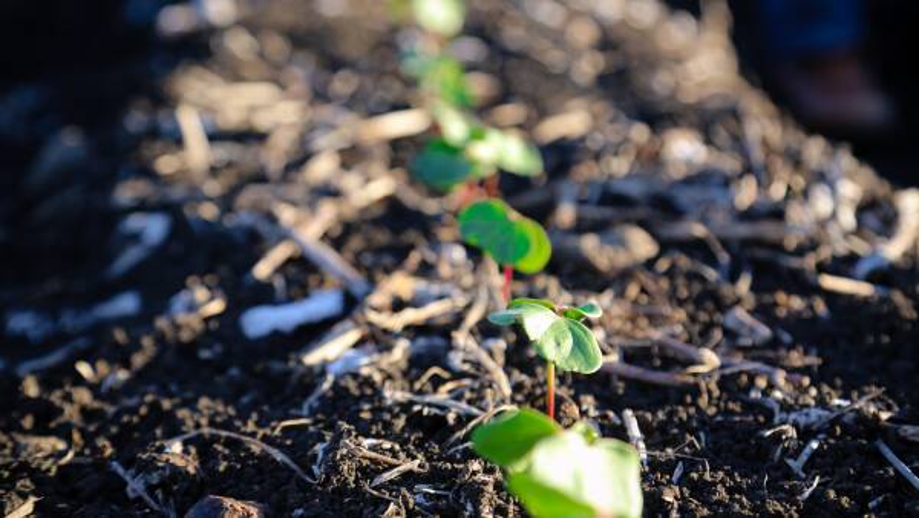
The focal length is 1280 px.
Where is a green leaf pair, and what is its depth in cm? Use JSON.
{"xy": [472, 152], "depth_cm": 56.5}
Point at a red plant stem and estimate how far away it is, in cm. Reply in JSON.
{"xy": [550, 390], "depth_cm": 44.8}
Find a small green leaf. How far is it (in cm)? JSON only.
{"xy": [506, 235], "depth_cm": 48.7}
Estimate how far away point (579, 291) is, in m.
0.55
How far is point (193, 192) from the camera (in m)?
0.64
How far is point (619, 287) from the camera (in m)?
0.56
